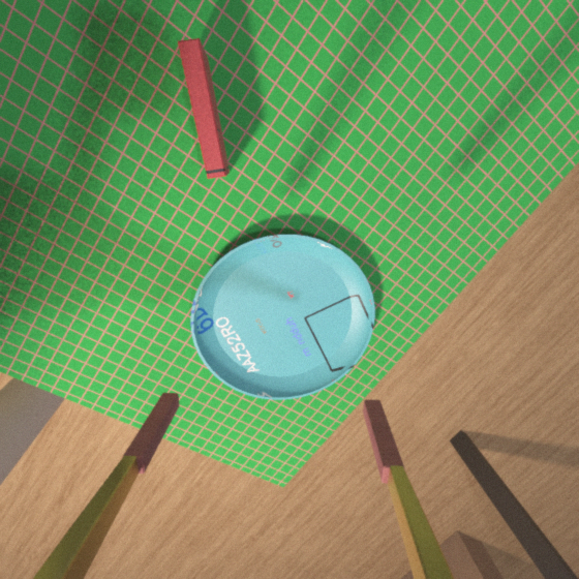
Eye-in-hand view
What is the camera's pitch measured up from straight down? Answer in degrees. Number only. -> 23
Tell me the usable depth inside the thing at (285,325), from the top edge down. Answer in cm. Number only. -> 1
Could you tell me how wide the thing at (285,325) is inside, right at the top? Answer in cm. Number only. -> 13
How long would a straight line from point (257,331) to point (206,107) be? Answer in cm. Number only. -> 15
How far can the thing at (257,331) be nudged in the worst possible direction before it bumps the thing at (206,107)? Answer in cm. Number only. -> 4
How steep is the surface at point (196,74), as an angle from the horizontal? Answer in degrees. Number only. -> 0
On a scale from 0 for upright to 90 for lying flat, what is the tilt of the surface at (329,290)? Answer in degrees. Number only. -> 90
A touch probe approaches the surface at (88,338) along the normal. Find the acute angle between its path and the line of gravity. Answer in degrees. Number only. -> 0
